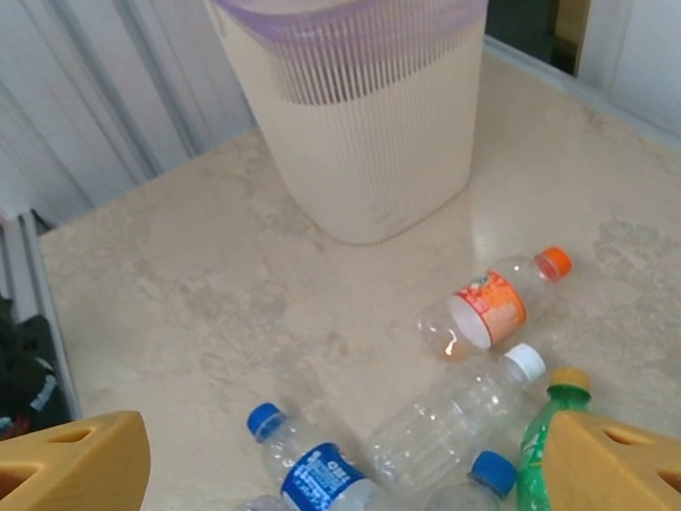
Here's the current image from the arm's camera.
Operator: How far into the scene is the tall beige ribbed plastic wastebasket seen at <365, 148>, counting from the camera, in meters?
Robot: 0.477
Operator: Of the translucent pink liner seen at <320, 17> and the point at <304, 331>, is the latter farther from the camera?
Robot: yes
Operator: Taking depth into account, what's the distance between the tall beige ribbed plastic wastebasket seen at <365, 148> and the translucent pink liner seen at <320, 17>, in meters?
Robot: 0.135
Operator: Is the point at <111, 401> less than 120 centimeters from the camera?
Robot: yes
